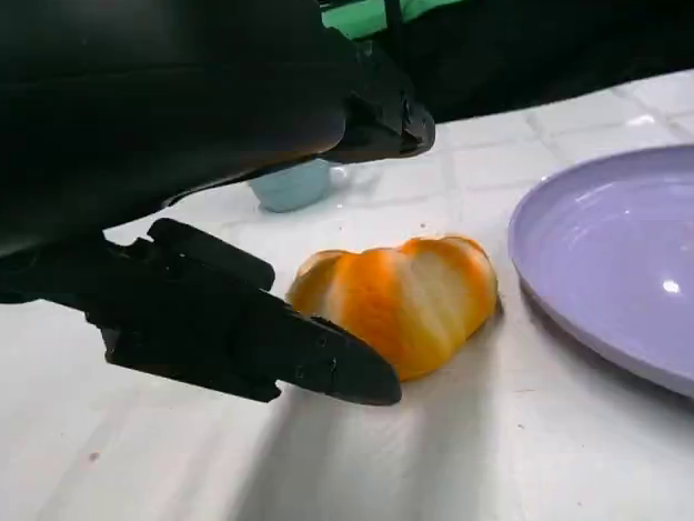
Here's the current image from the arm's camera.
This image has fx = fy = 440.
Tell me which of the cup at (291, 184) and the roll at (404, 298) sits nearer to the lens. the roll
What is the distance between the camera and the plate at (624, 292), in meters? ~0.203 meters
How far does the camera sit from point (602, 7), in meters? ~0.609 meters
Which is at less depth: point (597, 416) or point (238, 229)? point (597, 416)
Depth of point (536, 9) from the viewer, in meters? ~0.629 meters
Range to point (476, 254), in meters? ~0.207 meters
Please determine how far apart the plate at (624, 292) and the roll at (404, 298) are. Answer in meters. ~0.109 meters
